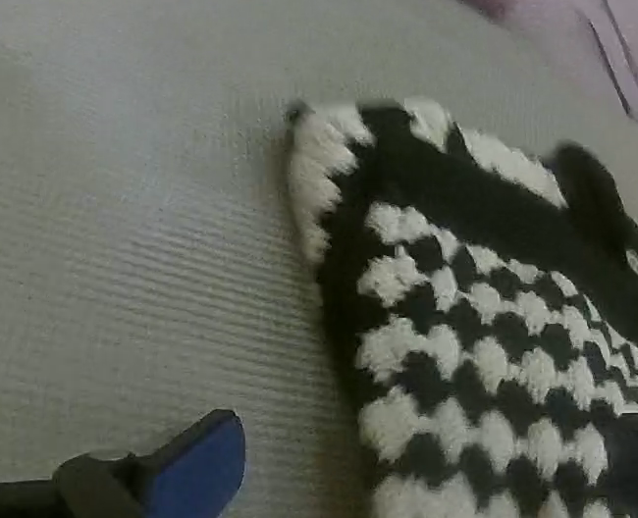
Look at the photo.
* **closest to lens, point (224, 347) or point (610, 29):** Point (224, 347)
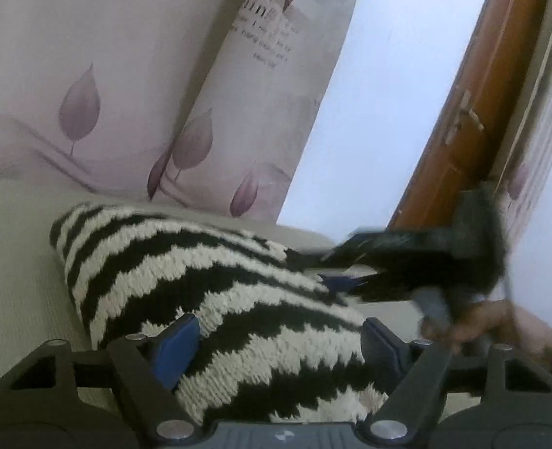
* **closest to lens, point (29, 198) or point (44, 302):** Point (44, 302)
